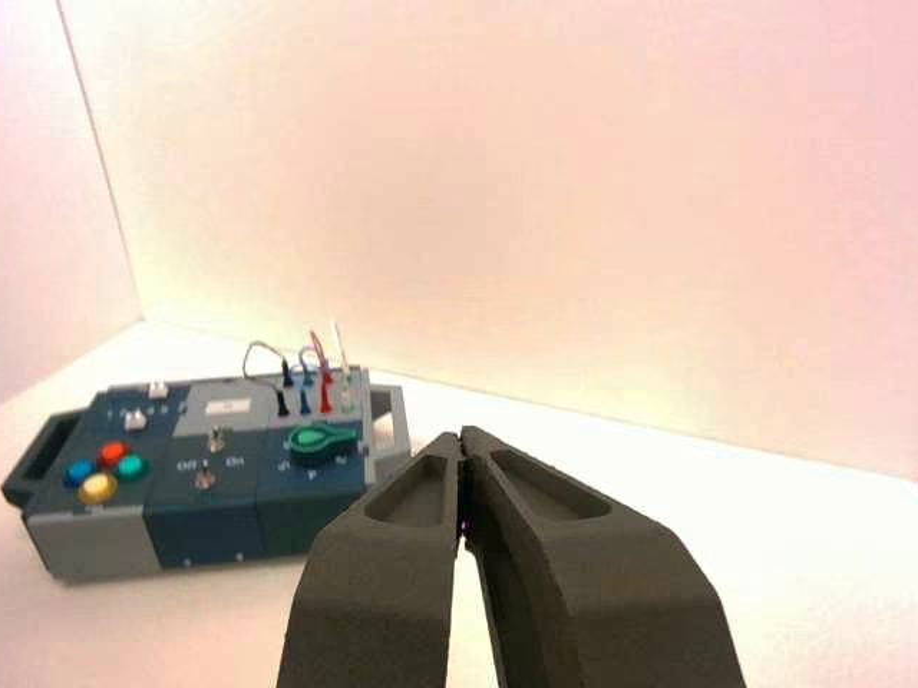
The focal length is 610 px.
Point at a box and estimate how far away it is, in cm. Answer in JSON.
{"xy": [200, 522], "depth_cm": 55.2}
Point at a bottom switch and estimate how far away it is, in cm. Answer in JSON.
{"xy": [205, 478], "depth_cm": 57.8}
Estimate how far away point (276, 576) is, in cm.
58.1
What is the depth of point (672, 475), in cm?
69.9
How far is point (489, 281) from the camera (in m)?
0.77
